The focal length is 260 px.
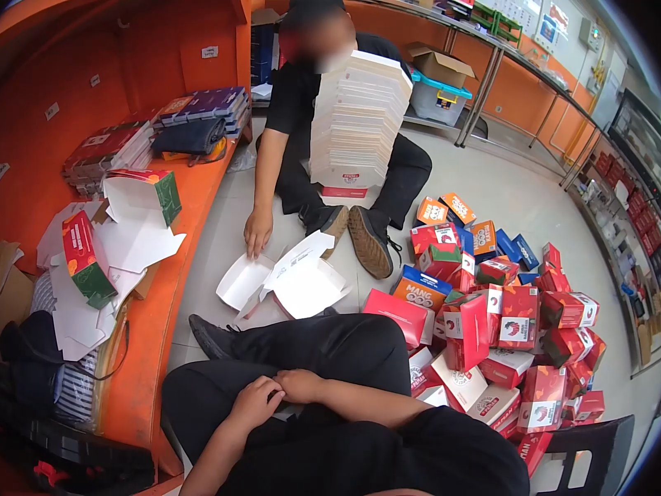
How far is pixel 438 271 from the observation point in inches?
29.44

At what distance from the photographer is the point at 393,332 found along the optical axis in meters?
0.484

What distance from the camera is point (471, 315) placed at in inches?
20.47

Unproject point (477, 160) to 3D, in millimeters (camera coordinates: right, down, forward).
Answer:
(1147, -681, 1663)

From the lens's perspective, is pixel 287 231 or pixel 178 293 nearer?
pixel 178 293

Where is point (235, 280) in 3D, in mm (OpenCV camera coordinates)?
(-279, 96, 716)

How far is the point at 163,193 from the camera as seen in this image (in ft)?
1.410

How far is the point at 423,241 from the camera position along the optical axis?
0.853 metres

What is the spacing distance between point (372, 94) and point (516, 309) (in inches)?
29.26

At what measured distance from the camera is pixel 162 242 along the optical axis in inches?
17.85

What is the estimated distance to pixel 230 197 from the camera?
0.941 meters

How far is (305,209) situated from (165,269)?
51.1cm

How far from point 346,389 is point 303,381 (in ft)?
0.278

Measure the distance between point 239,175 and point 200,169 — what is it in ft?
0.936

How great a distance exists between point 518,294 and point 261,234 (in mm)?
776

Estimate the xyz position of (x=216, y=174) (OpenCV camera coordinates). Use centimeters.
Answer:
(-36.7, -24.5, 74.9)

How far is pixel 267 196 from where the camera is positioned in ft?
2.513

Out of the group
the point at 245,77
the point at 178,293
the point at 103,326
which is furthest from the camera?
the point at 245,77

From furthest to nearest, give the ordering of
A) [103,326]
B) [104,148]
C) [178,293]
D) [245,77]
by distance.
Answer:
[245,77] > [104,148] > [178,293] > [103,326]

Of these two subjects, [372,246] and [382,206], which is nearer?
[372,246]

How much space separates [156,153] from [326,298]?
2.744 feet

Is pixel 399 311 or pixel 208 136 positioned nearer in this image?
pixel 399 311

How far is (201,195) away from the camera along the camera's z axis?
0.687m
